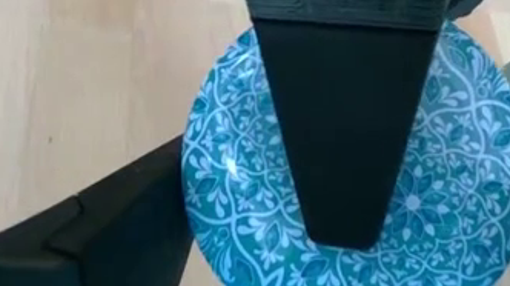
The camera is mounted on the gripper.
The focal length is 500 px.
the teal disc at pixel x=472, y=129 above/below tool axis (wrist cam) - 1.4 cm up.
